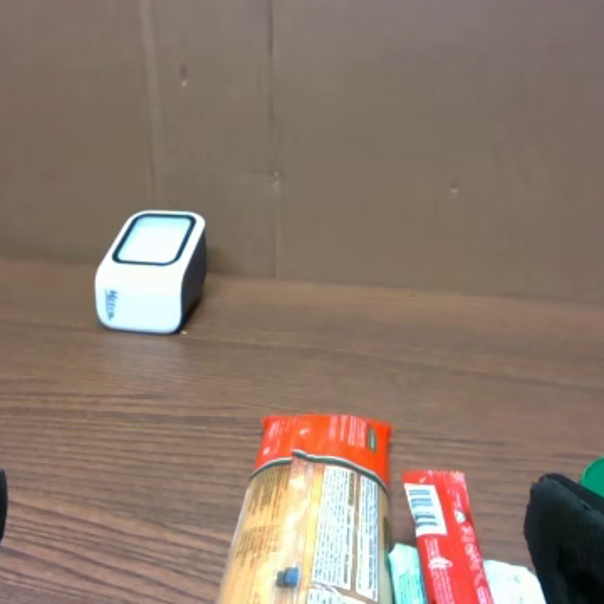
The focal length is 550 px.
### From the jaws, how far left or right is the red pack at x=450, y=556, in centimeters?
Looks like 8.3 centimeters right.

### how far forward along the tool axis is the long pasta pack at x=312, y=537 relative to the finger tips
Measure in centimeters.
12.2 centimeters ahead.

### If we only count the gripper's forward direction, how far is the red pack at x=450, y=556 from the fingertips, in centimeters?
Around 10.7 centimeters forward.

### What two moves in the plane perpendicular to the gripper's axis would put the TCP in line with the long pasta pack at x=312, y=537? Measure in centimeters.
Go 2.1 centimeters right and 14.5 centimeters down.

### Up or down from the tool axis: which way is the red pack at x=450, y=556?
It's down in the gripper's frame.

